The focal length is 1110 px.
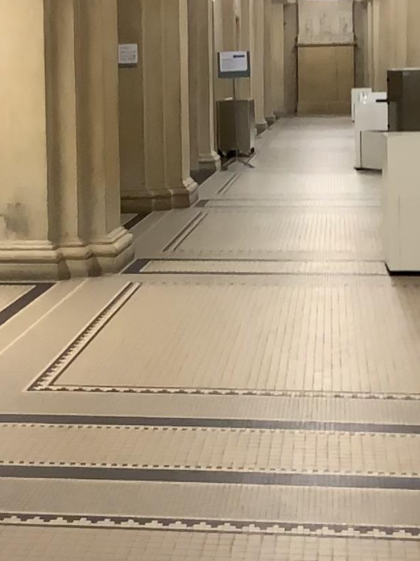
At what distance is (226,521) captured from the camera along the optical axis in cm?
370

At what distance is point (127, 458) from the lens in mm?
4259

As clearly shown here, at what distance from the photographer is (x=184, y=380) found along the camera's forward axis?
5.06 meters

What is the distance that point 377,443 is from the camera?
4.40 metres
